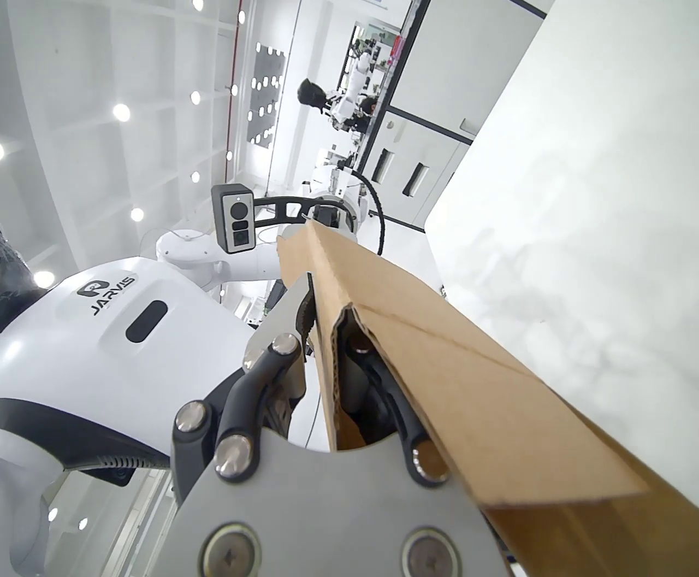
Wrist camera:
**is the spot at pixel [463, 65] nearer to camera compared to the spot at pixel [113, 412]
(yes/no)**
no

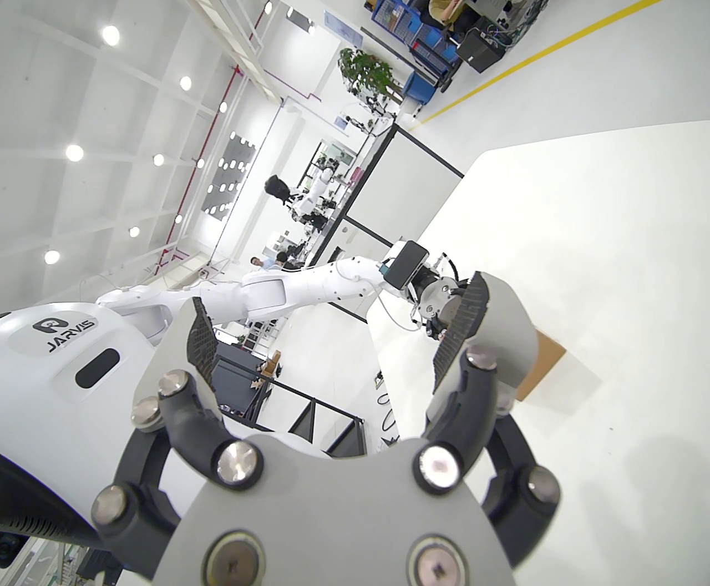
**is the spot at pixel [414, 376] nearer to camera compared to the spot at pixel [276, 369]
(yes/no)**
yes

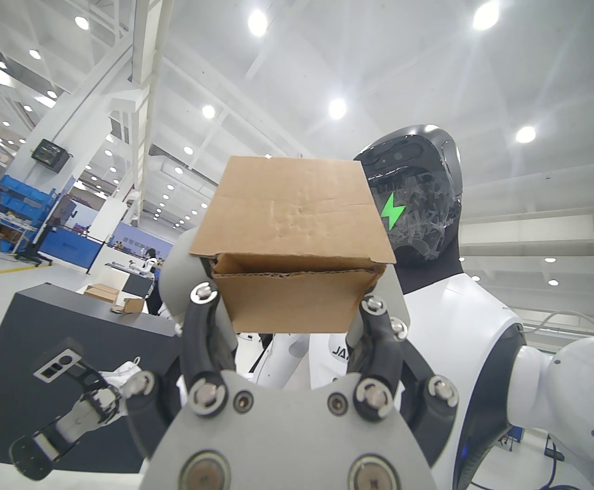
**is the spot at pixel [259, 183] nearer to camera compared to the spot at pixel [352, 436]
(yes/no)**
no

